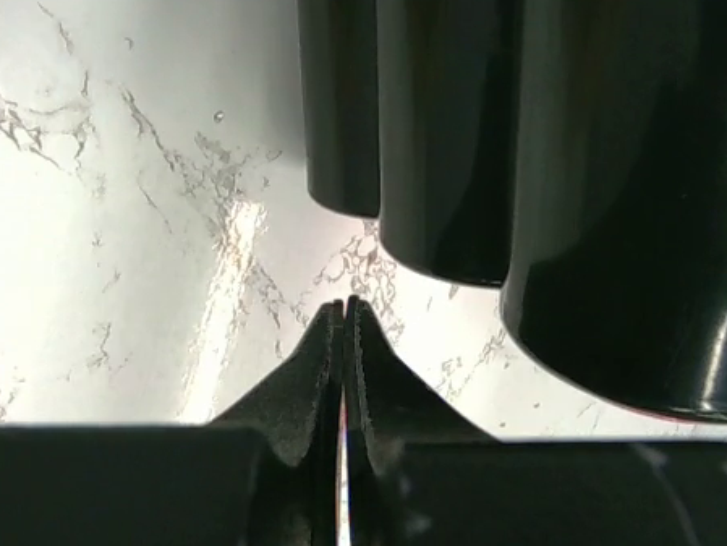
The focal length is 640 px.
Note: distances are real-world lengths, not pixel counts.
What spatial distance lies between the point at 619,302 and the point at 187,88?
0.172 meters

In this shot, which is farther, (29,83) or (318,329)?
(29,83)

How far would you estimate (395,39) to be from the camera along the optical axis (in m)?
0.137

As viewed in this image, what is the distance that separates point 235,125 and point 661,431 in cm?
34.2

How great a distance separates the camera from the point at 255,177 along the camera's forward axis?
0.242m

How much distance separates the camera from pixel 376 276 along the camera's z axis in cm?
28.2

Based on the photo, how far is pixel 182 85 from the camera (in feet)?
0.717

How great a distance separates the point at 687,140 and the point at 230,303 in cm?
19.8

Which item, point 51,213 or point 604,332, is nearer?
point 604,332

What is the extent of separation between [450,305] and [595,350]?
0.201 meters

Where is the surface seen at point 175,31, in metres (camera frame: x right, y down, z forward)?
(-0.065, -0.083, 0.211)

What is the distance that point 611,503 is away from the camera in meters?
0.033

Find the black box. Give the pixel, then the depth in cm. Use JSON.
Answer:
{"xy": [585, 89], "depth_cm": 9.6}

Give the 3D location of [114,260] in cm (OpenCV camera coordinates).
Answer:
(-9.2, -0.5, 23.1)

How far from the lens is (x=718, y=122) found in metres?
0.086

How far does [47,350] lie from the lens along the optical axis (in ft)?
0.763

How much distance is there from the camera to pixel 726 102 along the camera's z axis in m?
0.084
